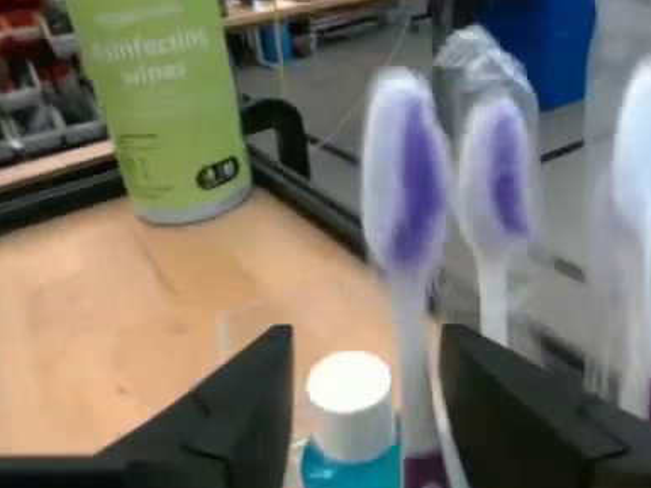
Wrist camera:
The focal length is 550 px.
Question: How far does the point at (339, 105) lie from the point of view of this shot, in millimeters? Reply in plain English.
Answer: The depth of the point at (339, 105) is 3455 mm.

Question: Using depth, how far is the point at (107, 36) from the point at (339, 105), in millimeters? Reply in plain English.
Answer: Straight-line distance, the point at (107, 36) to the point at (339, 105): 3179 mm.

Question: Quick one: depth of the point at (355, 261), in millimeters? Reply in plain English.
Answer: Seen from the camera, the point at (355, 261) lies at a depth of 368 mm.

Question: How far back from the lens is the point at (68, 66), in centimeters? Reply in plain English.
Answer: The point at (68, 66) appears at a camera distance of 188.6 cm.

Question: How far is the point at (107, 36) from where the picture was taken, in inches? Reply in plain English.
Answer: The range from the camera to the point at (107, 36) is 14.5 in.

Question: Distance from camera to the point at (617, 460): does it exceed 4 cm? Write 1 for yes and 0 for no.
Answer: 1

